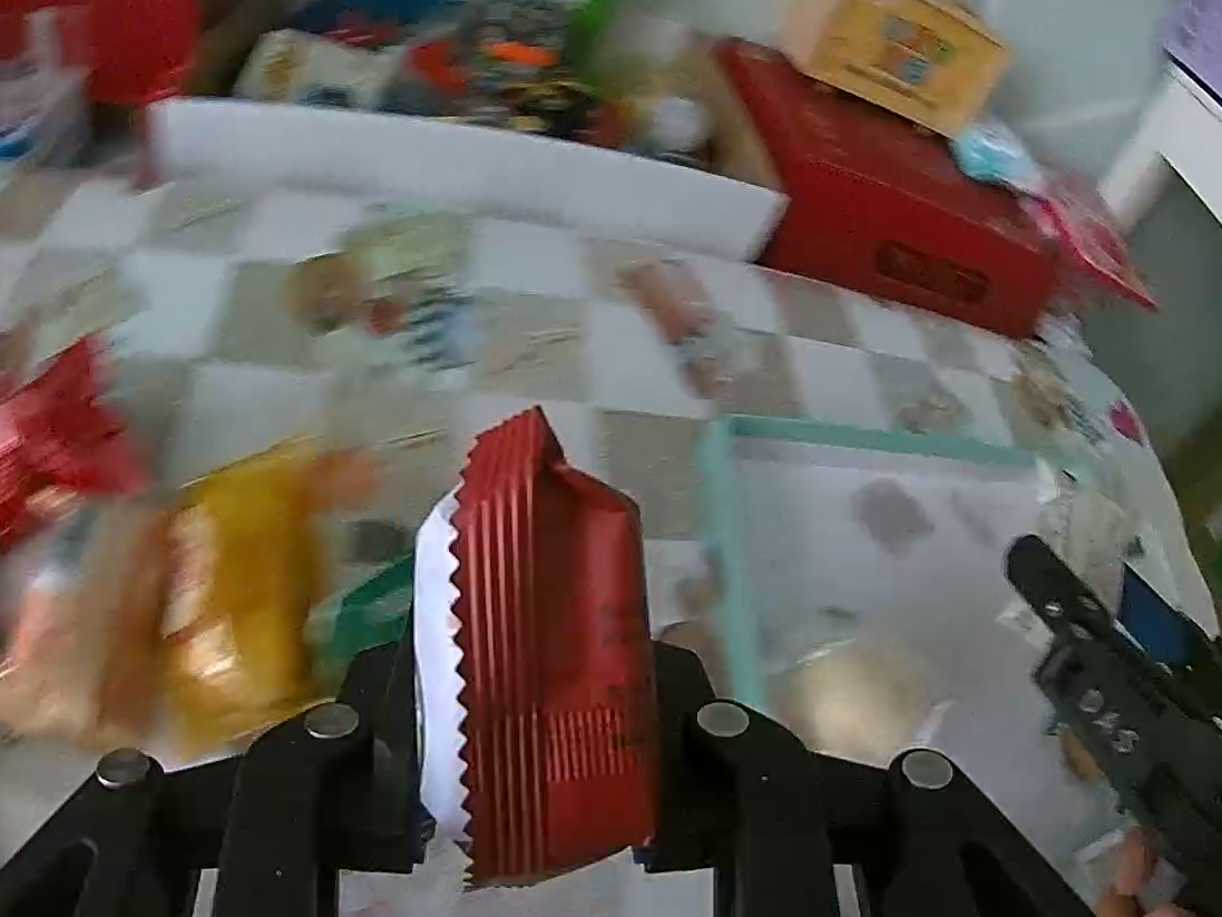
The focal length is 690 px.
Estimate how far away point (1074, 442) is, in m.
0.39
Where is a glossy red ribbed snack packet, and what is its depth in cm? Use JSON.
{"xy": [559, 655], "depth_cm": 7.6}
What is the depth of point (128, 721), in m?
0.18
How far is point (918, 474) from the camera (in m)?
0.34
